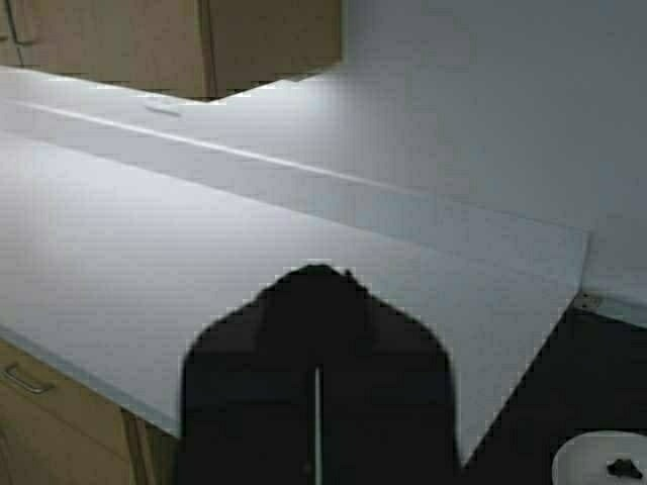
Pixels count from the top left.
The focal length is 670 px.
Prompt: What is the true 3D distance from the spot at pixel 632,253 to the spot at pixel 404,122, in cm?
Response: Roughly 42.5 cm.

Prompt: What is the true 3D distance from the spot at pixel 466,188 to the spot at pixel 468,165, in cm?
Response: Roughly 4.2 cm.

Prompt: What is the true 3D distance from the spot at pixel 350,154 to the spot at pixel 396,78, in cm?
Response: Roughly 17.7 cm.

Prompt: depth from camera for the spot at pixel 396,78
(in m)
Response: Estimated at 1.134 m.

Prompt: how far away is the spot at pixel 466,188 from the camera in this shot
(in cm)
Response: Estimated at 114.1 cm.

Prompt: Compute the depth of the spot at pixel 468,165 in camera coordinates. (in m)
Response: Roughly 1.121 m from the viewpoint.

